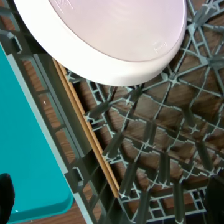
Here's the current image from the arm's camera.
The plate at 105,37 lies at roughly 165 millimeters from the camera.
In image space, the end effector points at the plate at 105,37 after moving up.
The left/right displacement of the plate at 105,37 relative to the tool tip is 4 millimeters left.
